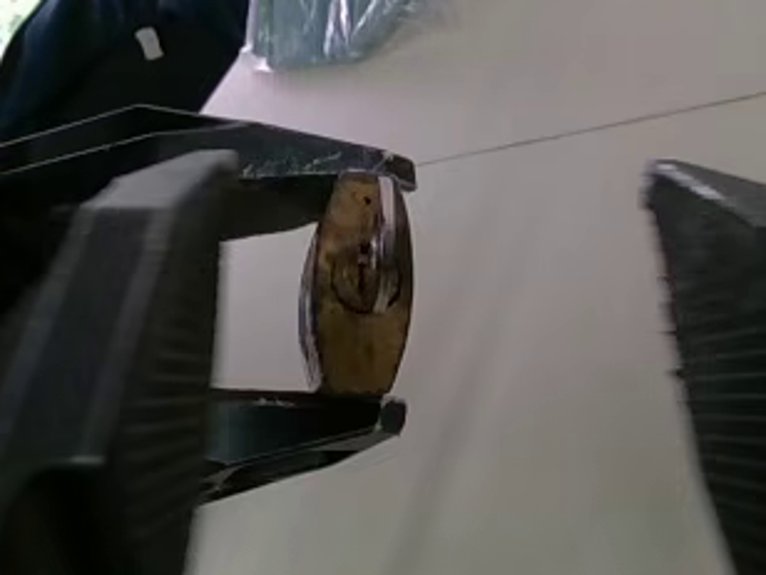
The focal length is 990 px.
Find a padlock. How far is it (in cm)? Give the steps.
Pixel: (359, 282)
Endpoints: (355, 175), (355, 397)
Size in pixels = 397 − 175 = 222 px
Real size ≈ 2.9 cm
Depth = focal length × real size ÷ size in pixels = 990 × 2.9 ÷ 222 = 12.9 cm
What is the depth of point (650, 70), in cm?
34.8
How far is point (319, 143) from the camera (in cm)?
13.2
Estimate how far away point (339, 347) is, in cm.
12.7
